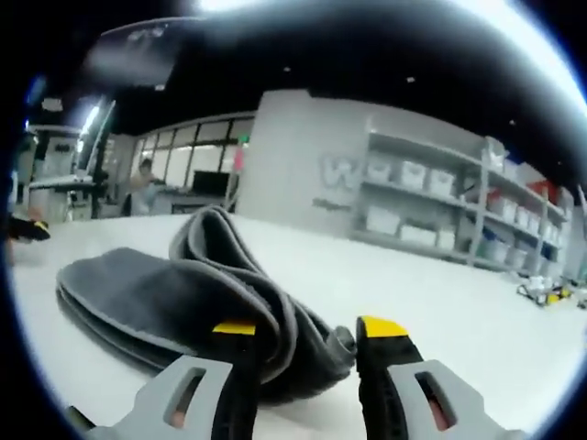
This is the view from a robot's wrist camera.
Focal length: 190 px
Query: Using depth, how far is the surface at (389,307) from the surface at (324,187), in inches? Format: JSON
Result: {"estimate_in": 98.5}
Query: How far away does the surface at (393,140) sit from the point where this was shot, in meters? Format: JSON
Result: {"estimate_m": 1.909}
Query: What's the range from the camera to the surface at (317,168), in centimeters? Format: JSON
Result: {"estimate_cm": 267.1}
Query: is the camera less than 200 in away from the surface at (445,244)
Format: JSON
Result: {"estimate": true}
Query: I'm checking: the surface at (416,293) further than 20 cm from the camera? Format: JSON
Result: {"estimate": true}
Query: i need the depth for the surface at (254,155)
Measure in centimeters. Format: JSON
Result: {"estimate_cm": 271.1}
